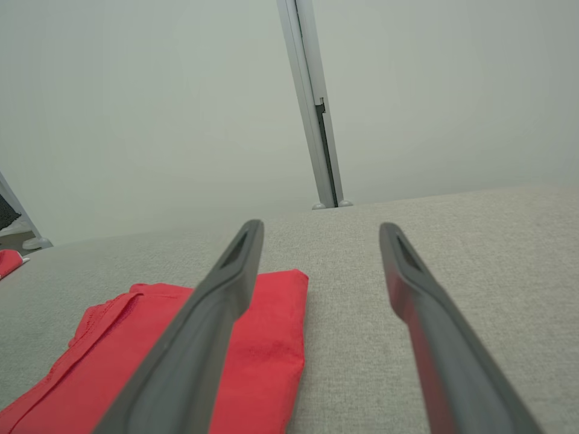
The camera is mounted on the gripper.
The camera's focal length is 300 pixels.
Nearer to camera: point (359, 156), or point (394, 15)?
Point (394, 15).
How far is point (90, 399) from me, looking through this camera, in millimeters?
~201 millimeters.
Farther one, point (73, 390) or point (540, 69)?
Point (540, 69).
